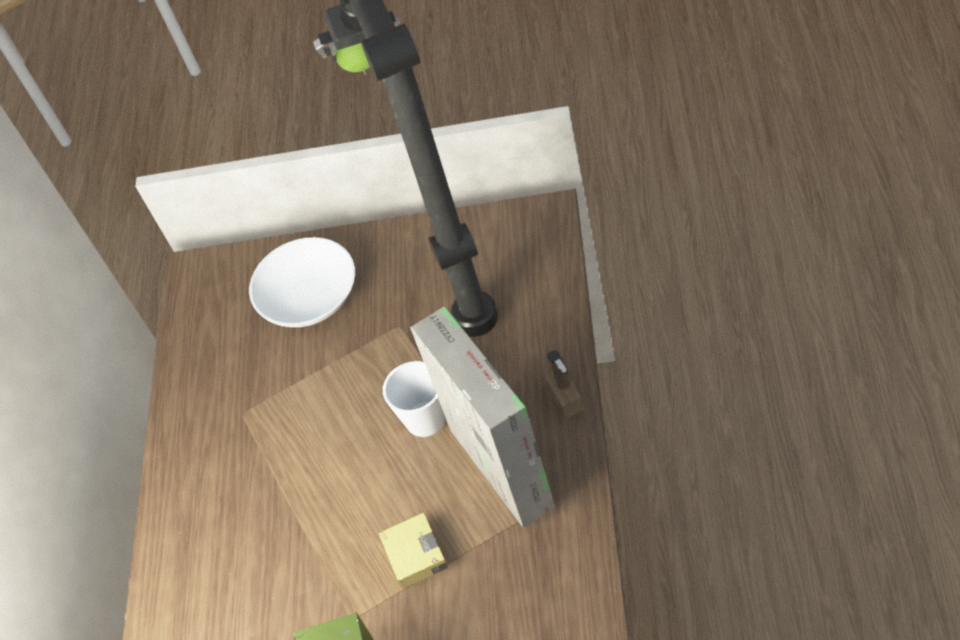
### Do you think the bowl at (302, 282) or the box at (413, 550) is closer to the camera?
The box.

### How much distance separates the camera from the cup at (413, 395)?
2.09 m.

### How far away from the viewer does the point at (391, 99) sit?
1.77 m.

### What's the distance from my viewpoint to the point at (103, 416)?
2.33 m.

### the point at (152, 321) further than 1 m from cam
Yes.

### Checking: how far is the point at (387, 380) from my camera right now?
2.04 m.

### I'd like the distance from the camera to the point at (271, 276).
2.30 m.

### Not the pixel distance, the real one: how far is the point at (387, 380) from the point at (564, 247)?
0.40 m.

